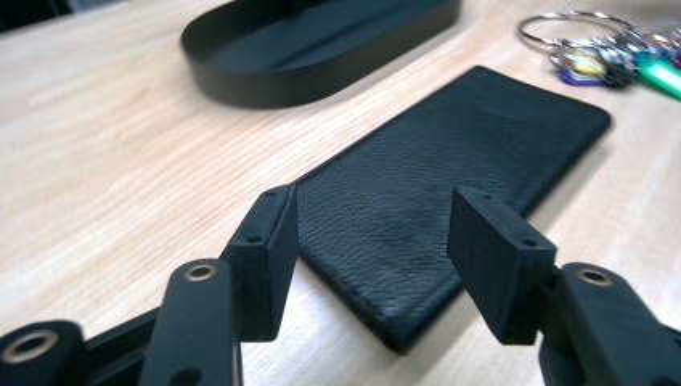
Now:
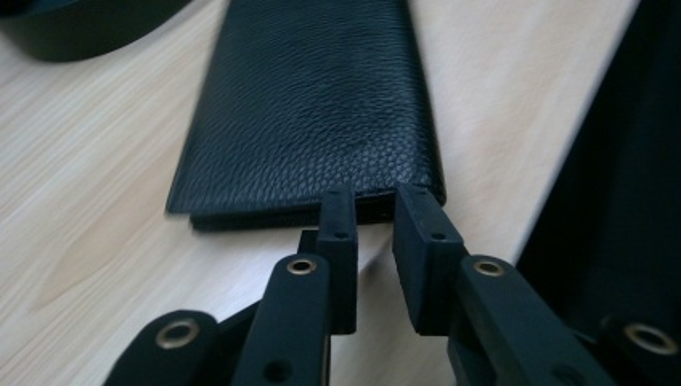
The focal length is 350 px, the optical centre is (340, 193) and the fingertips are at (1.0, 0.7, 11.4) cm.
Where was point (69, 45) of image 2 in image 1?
[243, 97]
